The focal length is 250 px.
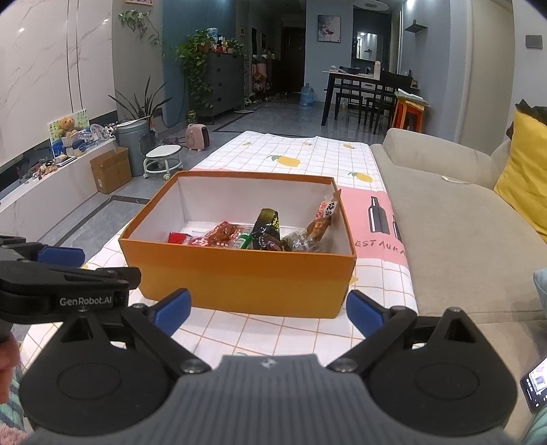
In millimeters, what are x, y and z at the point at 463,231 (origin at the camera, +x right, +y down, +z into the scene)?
(482, 1, 507)

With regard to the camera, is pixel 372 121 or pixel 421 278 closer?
pixel 421 278

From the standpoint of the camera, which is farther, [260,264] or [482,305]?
[482,305]

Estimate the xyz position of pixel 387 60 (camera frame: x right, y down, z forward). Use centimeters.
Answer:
(225.1, -327.0, 372.2)

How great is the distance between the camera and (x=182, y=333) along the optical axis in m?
0.310

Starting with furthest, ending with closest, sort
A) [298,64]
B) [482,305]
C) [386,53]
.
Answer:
[298,64], [386,53], [482,305]

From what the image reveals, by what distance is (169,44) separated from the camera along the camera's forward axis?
208.5cm

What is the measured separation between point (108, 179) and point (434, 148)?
1896mm

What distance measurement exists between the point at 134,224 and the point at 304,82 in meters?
5.109

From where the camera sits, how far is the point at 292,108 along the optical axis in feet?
13.553

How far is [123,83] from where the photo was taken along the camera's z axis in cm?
172.5

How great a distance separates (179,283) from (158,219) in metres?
0.135

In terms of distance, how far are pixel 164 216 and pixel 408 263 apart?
45.8cm

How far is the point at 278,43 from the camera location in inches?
185.35

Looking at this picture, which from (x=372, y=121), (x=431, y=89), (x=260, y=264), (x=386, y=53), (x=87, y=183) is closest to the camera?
(x=260, y=264)

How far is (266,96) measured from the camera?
4.881 meters

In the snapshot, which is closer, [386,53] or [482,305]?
[482,305]

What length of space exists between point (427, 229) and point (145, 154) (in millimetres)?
1816

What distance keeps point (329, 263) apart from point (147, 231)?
0.883 feet

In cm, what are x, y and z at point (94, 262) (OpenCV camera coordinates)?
(-33.6, 6.0, 40.6)

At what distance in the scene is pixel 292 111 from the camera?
392.0 cm

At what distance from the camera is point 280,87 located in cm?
523.5

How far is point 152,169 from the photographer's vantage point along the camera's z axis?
171.3 centimetres
